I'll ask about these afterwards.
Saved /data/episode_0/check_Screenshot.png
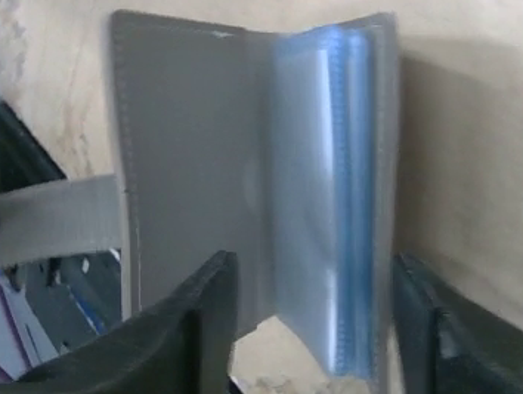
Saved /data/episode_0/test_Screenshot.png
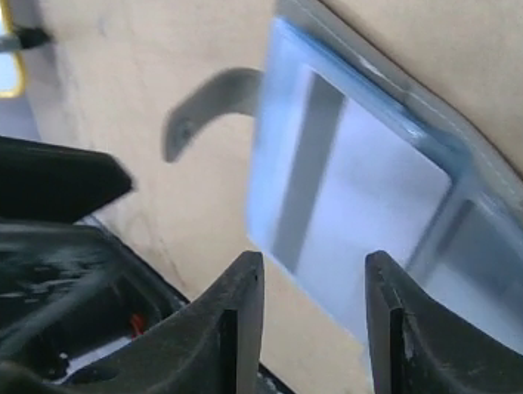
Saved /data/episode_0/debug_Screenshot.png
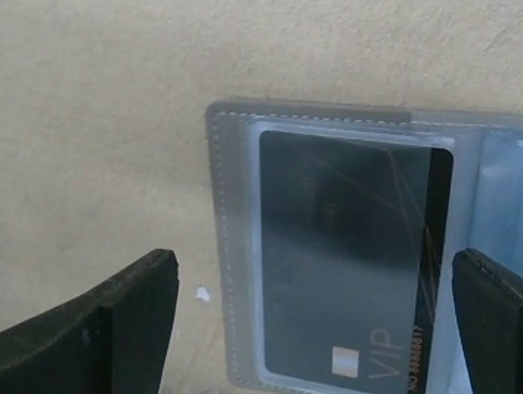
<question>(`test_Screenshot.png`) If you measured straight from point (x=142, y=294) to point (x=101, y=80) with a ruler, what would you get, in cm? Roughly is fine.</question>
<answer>17 cm</answer>
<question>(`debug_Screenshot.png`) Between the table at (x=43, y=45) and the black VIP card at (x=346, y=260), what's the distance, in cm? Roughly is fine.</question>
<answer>12 cm</answer>
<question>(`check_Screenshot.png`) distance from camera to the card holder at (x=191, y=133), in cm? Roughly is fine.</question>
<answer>16 cm</answer>
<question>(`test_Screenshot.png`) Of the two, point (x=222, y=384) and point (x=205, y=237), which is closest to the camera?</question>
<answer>Point (x=222, y=384)</answer>
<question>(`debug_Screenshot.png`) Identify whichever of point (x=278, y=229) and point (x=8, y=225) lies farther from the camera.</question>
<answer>Point (x=8, y=225)</answer>
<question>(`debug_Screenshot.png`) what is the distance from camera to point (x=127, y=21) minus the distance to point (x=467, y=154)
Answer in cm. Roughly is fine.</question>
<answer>3 cm</answer>
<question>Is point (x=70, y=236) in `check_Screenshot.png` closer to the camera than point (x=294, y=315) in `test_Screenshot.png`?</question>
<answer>Yes</answer>
